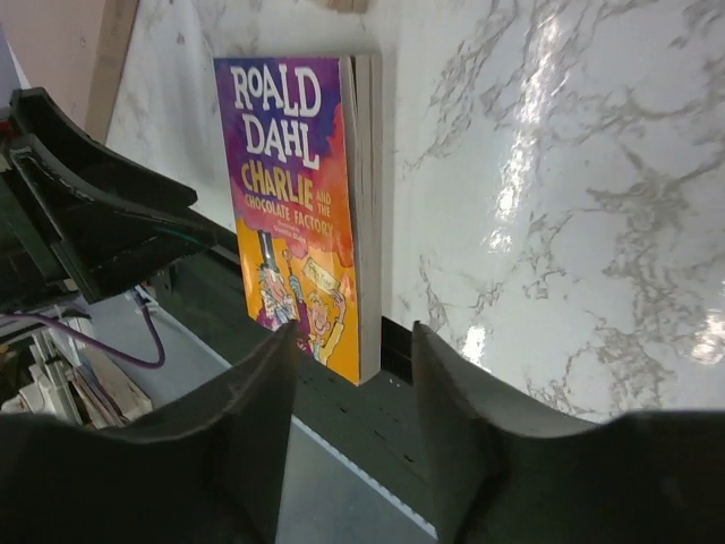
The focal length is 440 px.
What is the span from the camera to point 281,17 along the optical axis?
24.9 cm

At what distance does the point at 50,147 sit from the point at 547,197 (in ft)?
1.011

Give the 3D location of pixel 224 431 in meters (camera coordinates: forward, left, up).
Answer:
(0.072, 0.022, -0.026)

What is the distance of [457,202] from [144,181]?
0.777 feet

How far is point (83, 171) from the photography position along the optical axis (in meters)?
0.306

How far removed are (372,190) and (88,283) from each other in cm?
17.7

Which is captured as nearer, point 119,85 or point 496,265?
point 496,265

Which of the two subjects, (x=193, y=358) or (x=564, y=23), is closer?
(x=564, y=23)

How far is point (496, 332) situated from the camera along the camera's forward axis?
0.756 feet

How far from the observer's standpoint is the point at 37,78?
19.87 inches

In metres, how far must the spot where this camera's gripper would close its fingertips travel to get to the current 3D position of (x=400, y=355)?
0.147

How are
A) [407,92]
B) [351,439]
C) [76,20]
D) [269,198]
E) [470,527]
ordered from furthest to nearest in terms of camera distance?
[76,20], [351,439], [269,198], [407,92], [470,527]

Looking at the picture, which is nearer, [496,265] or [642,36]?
[642,36]

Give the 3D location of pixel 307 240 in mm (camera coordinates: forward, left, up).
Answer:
(275, 33, 20)

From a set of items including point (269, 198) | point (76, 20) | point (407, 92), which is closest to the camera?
point (407, 92)

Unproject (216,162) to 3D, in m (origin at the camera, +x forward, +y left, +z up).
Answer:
(0.345, 0.112, 0.086)

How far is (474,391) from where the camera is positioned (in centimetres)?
8.9

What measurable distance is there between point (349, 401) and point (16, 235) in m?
0.238

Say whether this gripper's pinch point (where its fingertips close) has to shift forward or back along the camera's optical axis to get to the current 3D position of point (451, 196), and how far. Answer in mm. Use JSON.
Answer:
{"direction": "forward", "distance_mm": 70}

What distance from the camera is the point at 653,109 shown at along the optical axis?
0.153 metres

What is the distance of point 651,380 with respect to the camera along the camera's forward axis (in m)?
0.187

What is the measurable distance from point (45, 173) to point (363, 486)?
1.036ft

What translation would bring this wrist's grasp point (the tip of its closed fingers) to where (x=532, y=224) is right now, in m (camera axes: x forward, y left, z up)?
(0.048, -0.079, 0.042)

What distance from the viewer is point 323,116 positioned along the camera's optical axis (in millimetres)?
222

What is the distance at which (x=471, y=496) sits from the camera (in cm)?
7.6

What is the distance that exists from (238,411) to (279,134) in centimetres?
20.9

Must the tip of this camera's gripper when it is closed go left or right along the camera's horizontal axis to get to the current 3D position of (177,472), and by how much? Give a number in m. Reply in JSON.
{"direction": "left", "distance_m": 0.020}
